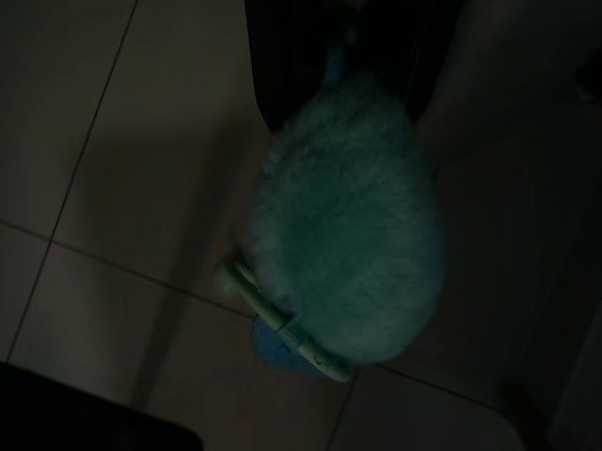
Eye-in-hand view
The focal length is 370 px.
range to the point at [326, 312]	7.2 centimetres.
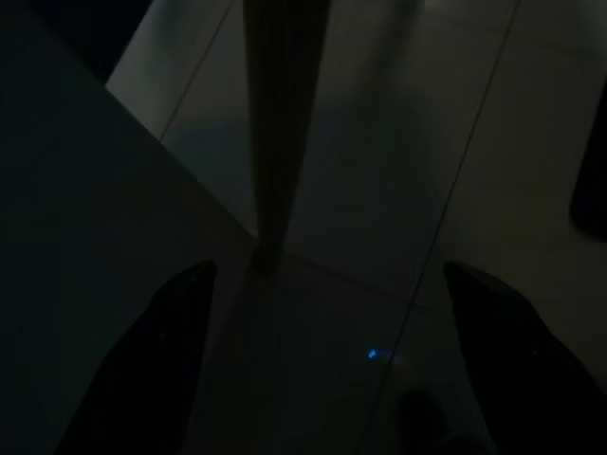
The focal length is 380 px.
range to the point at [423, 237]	69.8 centimetres.
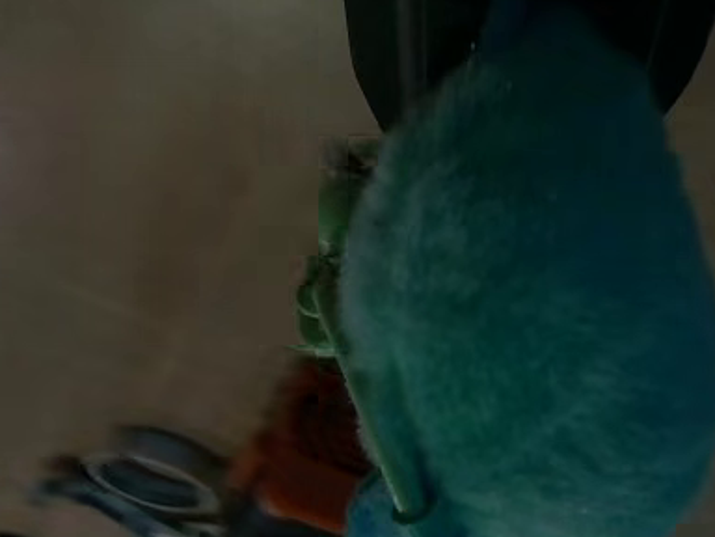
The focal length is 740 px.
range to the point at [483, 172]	6.5 centimetres.
